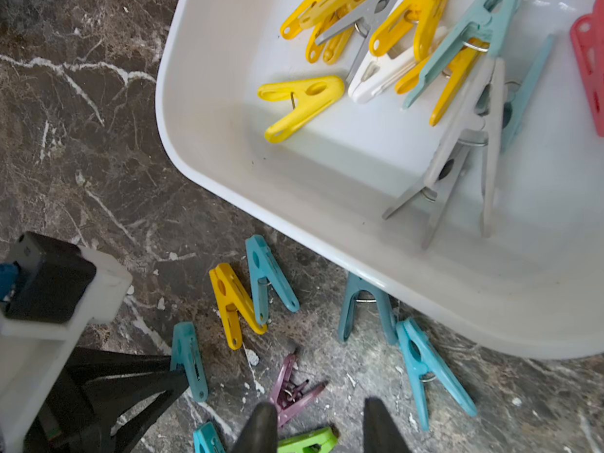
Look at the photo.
1. Estimate how far the spot at (x=468, y=0) lies from the white storage box at pixel (x=206, y=154) in the physical scene.
6.6in.
2. Compute the norm of the vector from the spot at (x=433, y=128) to the spot at (x=232, y=218).
5.9in.
3. How far does the white storage box at pixel (x=206, y=154) lie from the point of view of this shot?
7.9in.
4. how far away is the spot at (x=527, y=293) from the camera in this shot
6.0in.
5. Next: depth of the spot at (x=112, y=21) minus depth of the spot at (x=232, y=218).
2.5in.
